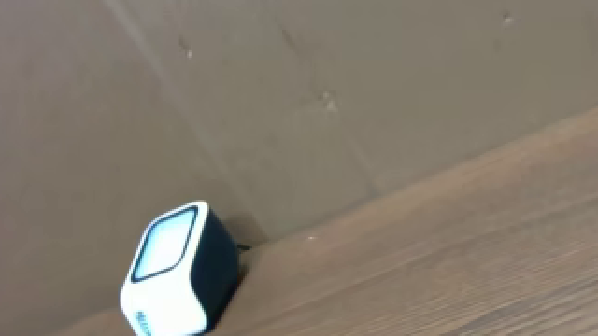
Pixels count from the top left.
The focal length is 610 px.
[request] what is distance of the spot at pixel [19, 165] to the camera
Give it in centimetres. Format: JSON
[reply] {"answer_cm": 75.8}
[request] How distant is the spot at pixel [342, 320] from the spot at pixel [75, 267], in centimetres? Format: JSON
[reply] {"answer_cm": 45.9}
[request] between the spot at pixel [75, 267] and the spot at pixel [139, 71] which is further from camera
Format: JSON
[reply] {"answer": "spot at pixel [75, 267]"}
